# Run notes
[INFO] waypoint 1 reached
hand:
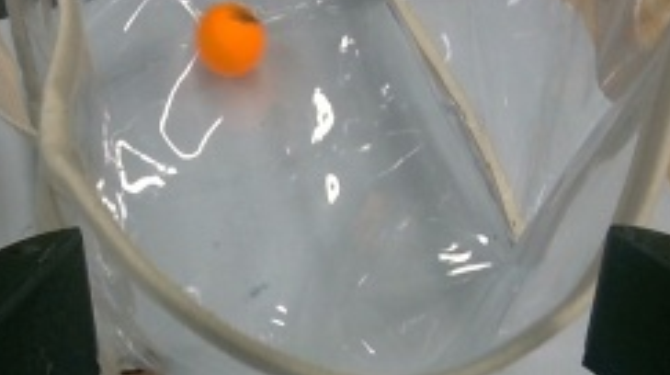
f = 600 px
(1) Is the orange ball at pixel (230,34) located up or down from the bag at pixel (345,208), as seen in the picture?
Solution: up
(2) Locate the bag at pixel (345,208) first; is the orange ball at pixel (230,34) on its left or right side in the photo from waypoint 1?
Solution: left
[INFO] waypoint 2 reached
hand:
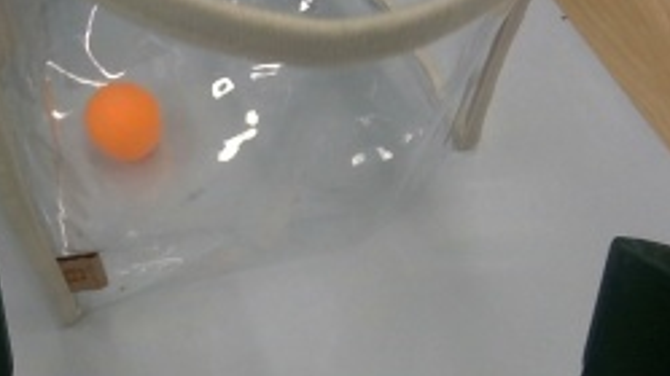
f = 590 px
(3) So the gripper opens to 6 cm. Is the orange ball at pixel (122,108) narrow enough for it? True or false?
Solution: True.
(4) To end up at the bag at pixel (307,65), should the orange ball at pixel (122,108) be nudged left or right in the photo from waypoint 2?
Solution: right
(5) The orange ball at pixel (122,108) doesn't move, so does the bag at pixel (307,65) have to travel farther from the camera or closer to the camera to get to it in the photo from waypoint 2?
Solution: farther
